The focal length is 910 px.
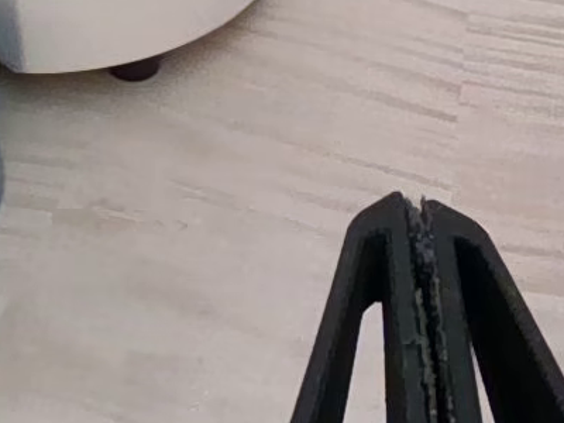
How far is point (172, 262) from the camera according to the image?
0.289 m

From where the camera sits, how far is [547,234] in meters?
0.308

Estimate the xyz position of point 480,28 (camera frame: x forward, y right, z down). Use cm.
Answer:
(38.7, 8.5, -7.7)

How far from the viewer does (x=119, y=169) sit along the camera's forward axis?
1.044 ft

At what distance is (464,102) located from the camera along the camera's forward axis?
0.354m

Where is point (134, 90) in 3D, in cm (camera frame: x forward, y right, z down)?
(34.7, -5.5, -4.5)

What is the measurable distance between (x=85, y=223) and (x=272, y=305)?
0.226 ft

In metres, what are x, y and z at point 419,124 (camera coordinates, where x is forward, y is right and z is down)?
(0.343, 0.052, -0.032)

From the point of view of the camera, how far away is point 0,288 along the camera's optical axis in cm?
28.0

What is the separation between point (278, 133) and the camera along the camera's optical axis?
13.20 inches

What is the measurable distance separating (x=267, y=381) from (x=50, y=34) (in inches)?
5.62

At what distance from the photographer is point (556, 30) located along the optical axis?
15.35 inches

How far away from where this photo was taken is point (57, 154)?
1.057 ft

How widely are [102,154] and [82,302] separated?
66 mm

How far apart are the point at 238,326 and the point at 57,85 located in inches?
5.11

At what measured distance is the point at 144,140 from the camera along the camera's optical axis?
1.080ft
